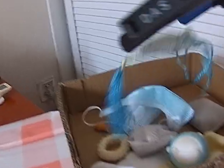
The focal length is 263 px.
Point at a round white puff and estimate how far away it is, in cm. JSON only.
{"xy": [186, 150], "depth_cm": 27.8}
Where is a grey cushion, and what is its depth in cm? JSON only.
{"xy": [211, 113], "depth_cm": 35.5}
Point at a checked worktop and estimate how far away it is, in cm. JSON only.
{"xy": [7, 154], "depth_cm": 38.5}
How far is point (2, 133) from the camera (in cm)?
43.0
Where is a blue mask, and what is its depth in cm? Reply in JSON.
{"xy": [156, 105], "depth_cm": 38.3}
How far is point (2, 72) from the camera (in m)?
0.89
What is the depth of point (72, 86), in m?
0.41
